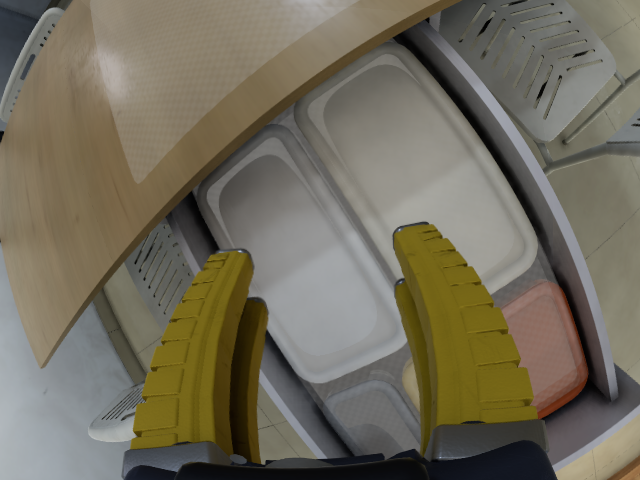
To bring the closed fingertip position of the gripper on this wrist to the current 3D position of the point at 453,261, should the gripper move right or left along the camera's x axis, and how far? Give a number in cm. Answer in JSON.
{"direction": "right", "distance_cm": 4.6}

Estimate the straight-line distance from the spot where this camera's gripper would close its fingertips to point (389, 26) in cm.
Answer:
18.6

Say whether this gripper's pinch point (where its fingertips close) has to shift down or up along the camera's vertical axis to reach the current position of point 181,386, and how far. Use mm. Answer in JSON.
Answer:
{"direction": "down", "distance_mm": 20}

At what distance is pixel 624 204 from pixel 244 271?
1.251 m

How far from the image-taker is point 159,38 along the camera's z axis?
236 mm

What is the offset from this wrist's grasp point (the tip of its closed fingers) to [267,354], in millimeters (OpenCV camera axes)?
(-62, 109, 168)

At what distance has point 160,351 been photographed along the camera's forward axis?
0.080 m

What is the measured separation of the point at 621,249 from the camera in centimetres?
67.4

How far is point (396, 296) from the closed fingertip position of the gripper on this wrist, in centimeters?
3.7

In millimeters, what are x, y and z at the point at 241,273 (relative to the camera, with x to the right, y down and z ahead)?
(-34, 14, 124)

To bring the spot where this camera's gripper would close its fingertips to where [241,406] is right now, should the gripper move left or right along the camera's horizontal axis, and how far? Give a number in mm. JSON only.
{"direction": "left", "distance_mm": 32}

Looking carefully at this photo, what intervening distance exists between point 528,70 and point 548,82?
4.5cm

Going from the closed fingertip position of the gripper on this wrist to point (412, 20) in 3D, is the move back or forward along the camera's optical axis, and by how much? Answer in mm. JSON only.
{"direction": "forward", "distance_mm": 31}

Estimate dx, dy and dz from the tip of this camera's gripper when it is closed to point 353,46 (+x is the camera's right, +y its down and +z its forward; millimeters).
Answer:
(21, -161, 39)

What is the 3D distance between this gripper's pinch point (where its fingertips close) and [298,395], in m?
0.234

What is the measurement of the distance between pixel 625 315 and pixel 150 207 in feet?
4.673

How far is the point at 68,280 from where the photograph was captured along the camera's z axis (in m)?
0.313

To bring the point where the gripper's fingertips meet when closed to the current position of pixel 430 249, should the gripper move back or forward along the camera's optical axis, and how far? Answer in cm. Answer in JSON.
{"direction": "back", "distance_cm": 3.4}

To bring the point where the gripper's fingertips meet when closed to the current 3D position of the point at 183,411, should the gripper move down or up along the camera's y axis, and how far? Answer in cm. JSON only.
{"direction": "down", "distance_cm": 2.3}

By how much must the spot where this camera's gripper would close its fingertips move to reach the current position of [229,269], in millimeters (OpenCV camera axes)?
(-42, -7, -21)
